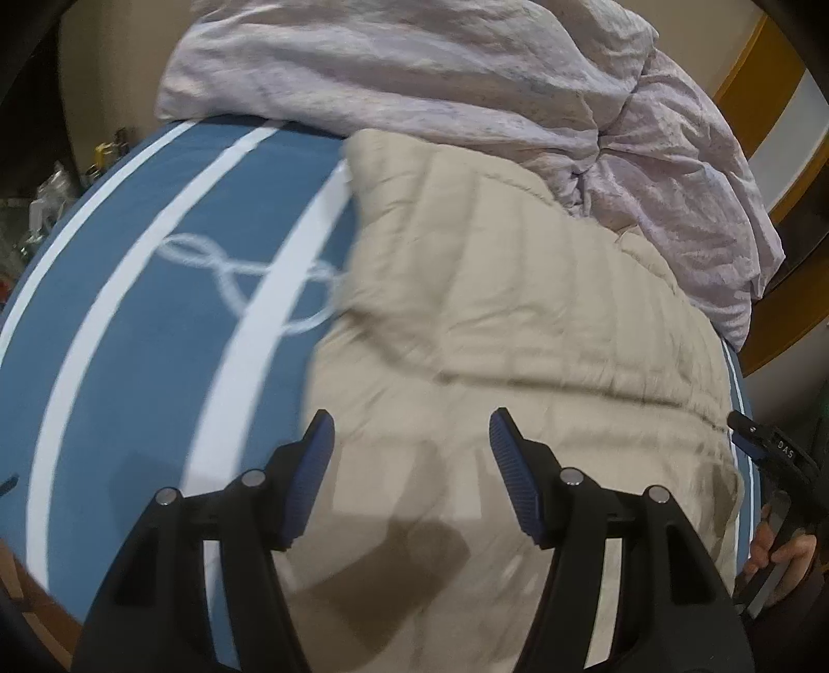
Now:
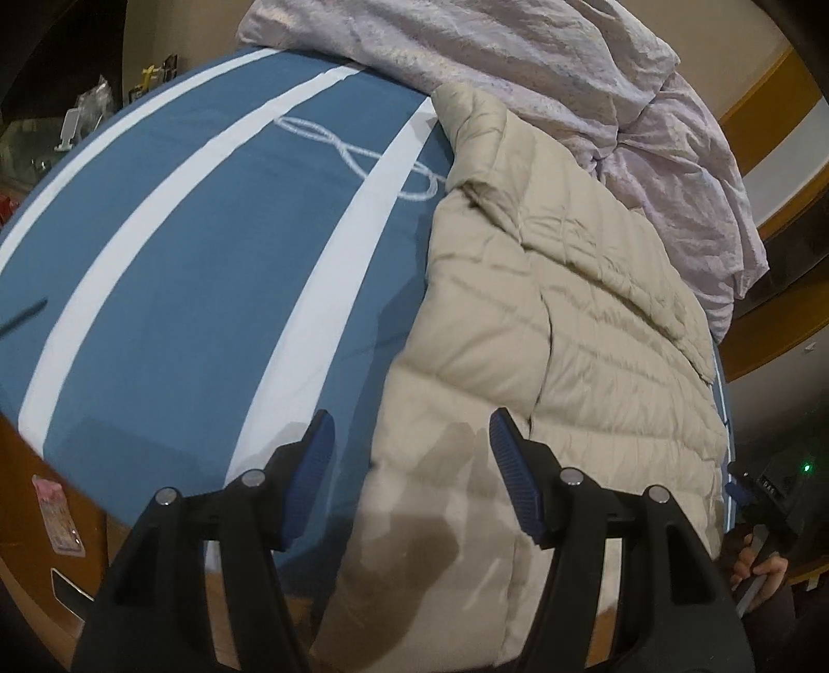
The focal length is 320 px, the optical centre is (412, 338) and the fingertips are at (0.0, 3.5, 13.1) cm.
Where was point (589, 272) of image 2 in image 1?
[547, 381]
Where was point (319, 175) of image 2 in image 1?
[194, 321]
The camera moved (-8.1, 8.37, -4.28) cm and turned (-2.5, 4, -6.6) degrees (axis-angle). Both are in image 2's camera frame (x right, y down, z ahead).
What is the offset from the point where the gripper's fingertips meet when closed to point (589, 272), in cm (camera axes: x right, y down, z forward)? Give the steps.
In image 1: (547, 381)
Lens distortion: too large to triangulate
Depth ≈ 23.8 cm
Right of the camera ≈ 15.0 cm
Down from the camera ≈ -5.6 cm
Offset = (right, down, depth) - fingertips = (15.0, -5.6, 23.8) - (0.0, 3.5, 13.1) = (15.0, -9.1, 10.7) cm
Between the fingers? no
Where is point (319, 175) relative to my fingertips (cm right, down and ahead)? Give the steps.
In image 1: (194, 321)
Lens distortion: too large to triangulate
Depth ≈ 20.1 cm
Right of the camera ≈ -6.7 cm
Down from the camera ≈ -11.6 cm
Offset = (right, down, depth) - fingertips = (-6.7, -11.6, 20.1) - (0.0, 3.5, 13.1) = (-6.7, -15.1, 7.0) cm
Between the fingers? no
